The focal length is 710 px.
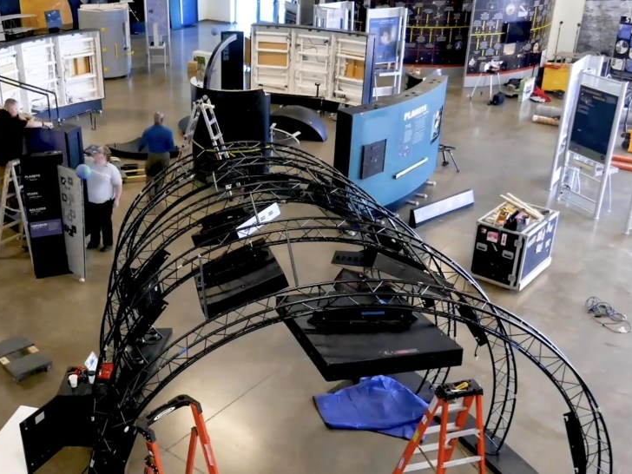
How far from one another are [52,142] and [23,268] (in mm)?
1801

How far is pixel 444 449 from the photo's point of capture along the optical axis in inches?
234

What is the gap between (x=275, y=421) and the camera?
7129 millimetres

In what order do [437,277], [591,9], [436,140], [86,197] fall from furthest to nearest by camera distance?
[591,9], [436,140], [86,197], [437,277]

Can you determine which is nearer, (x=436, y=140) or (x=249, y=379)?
(x=249, y=379)

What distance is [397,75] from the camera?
17.5 m

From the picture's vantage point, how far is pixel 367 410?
726 cm

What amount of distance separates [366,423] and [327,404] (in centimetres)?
47

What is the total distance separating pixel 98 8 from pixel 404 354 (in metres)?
15.3

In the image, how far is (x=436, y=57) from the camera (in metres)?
20.3

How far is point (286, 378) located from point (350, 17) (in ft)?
44.1

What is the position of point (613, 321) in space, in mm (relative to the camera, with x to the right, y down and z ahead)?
(3718, 1062, 9136)

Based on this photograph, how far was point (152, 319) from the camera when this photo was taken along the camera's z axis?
6.13 m

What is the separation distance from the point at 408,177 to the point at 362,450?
244 inches

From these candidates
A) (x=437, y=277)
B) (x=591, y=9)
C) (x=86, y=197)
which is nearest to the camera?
(x=437, y=277)

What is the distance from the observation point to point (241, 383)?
766 cm

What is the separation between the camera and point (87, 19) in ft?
57.0

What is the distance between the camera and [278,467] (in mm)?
6577

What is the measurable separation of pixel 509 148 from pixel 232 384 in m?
9.84

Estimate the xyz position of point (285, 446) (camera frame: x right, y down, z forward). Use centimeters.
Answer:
(-30, 203, 682)

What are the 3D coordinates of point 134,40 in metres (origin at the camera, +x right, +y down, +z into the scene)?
(-6.22, -6.76, 23.87)

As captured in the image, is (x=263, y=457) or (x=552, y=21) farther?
(x=552, y=21)

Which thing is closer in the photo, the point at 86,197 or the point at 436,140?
the point at 86,197
